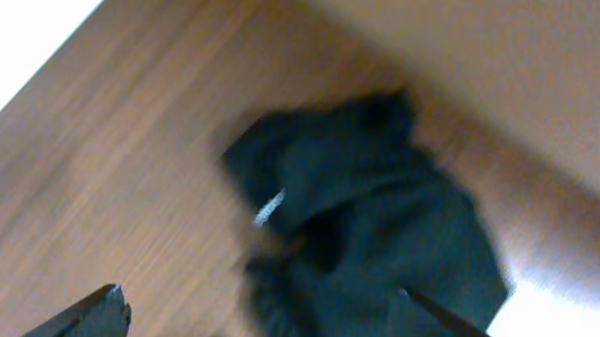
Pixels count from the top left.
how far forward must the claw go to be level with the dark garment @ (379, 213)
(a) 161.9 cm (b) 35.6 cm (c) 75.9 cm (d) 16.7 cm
d
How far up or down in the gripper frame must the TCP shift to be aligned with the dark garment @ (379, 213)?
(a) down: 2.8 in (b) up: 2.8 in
a
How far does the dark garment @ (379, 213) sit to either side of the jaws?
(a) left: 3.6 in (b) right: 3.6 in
b
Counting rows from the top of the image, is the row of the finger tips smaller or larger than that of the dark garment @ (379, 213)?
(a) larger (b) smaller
a
